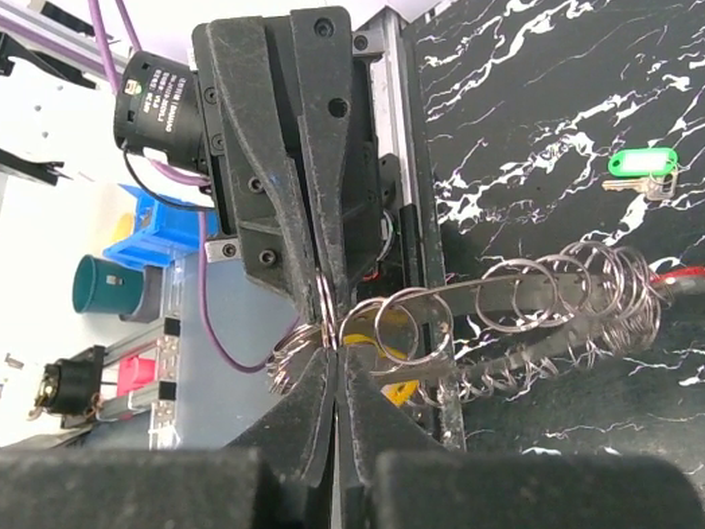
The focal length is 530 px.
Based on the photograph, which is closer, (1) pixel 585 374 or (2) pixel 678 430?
(2) pixel 678 430

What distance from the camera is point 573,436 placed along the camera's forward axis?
389 millimetres

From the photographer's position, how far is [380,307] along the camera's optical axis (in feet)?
0.505

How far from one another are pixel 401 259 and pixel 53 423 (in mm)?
894

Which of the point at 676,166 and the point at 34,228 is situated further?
the point at 34,228

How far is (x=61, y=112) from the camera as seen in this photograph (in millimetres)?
378

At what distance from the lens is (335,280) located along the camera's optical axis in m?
0.155

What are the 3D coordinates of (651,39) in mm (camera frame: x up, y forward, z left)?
(179, 428, -238)

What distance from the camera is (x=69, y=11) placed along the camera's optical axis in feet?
2.271

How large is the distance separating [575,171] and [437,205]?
0.463ft

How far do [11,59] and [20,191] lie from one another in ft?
6.962

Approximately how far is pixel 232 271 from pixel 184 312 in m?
0.146

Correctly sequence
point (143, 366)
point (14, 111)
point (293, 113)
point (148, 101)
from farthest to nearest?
point (143, 366), point (14, 111), point (148, 101), point (293, 113)

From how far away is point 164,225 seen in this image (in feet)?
2.665

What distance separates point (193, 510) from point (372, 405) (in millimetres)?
68

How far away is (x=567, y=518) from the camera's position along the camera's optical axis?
0.030m

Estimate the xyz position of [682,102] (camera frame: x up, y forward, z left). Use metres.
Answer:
(0.120, 0.398, -0.245)

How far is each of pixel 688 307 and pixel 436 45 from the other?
1.299 ft

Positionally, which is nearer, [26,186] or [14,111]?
[14,111]

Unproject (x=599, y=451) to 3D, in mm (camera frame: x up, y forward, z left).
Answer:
(-134, 374, -177)

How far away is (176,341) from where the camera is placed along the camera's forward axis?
0.885m

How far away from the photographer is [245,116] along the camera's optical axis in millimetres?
188

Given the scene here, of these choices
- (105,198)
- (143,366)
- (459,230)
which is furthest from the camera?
(105,198)
